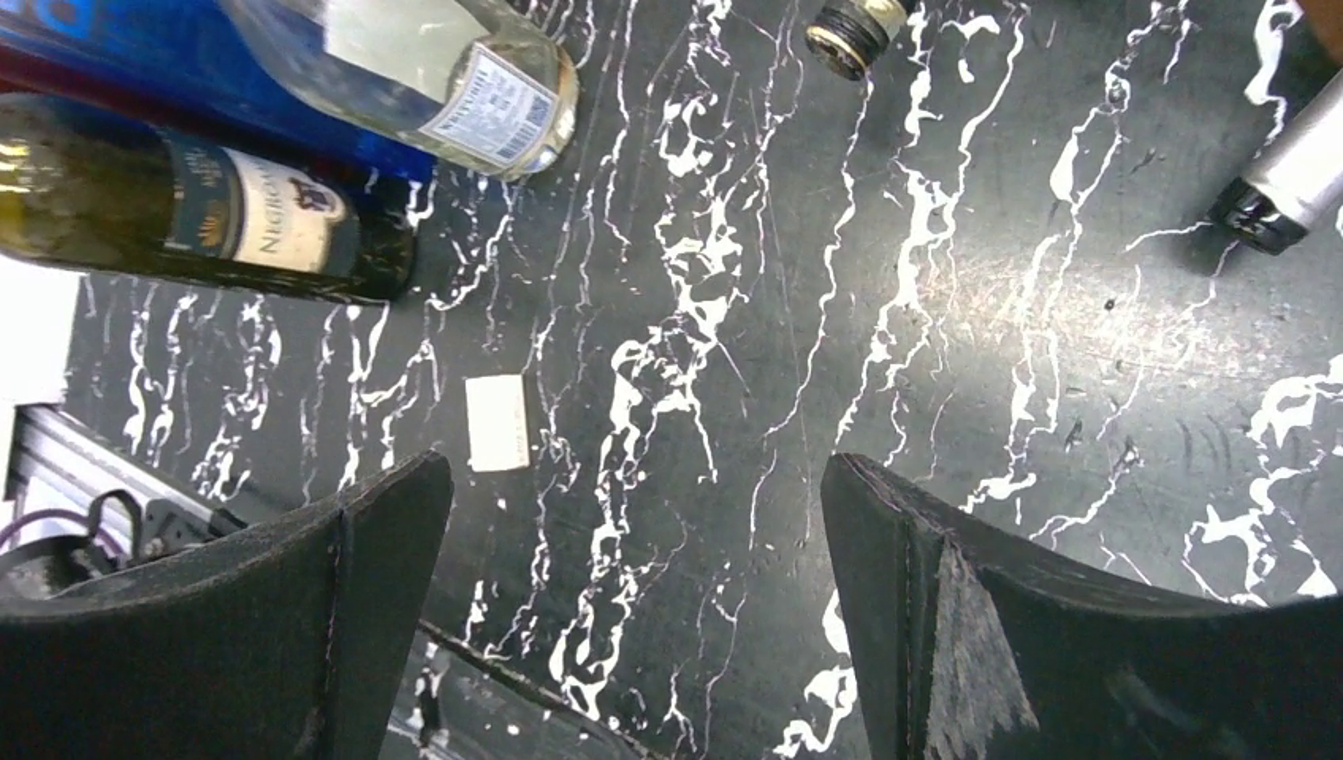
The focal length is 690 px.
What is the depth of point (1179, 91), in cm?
27.6
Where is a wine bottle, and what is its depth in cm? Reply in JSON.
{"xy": [132, 198], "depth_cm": 29.7}
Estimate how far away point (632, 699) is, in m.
0.38
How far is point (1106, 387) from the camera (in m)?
0.29
